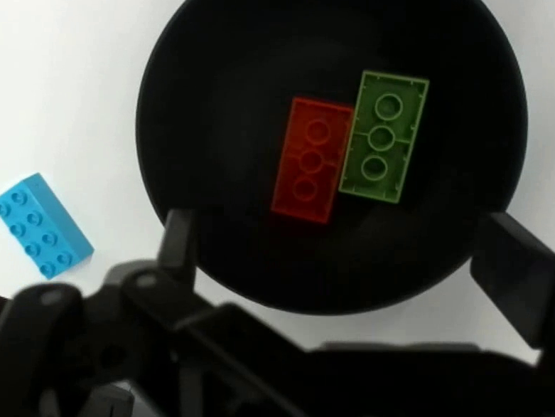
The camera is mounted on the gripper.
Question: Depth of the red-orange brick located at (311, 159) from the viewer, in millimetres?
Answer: 280 millimetres.

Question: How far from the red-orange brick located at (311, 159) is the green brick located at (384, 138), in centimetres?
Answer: 4 centimetres.

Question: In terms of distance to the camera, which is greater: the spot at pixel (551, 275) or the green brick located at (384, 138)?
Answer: The green brick located at (384, 138).

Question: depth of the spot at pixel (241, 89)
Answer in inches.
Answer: 11 inches.

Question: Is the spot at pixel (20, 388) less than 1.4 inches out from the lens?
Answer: No.

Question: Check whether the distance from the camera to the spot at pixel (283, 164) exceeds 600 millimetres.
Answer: No.

